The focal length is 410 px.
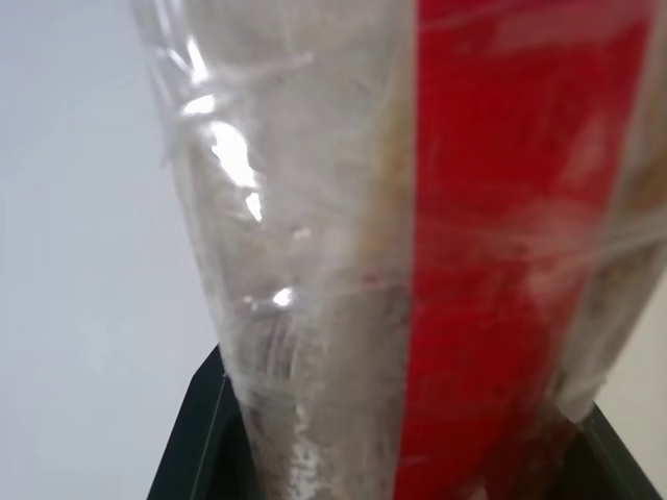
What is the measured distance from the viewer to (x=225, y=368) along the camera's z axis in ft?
0.234

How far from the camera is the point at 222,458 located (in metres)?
0.061

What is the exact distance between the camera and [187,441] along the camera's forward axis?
0.199 feet

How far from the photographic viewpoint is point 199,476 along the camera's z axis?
0.057 meters
